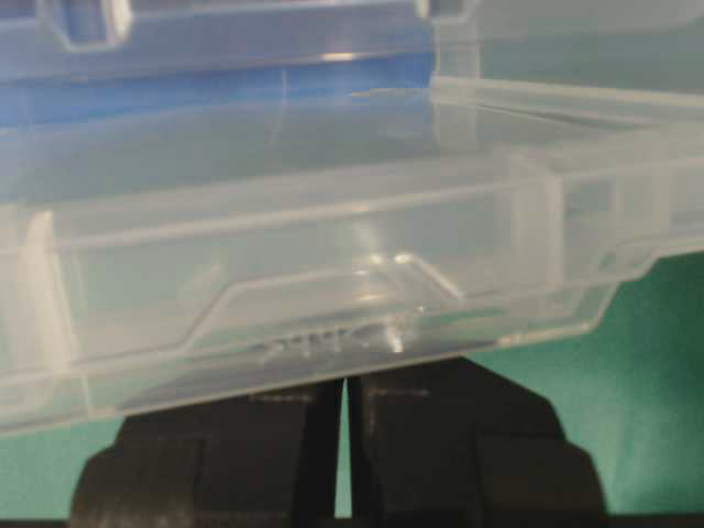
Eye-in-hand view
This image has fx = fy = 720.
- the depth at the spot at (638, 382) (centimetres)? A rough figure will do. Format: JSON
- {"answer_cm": 30}
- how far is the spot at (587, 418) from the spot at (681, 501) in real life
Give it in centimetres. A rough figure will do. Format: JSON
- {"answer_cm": 6}
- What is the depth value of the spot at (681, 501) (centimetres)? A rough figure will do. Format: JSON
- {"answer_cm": 32}
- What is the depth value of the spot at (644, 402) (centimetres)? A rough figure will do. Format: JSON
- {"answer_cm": 30}
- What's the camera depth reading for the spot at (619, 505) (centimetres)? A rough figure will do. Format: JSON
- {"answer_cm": 32}
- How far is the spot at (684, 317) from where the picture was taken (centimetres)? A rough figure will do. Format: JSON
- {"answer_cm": 29}
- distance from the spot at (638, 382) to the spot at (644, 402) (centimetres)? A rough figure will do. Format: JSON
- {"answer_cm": 1}
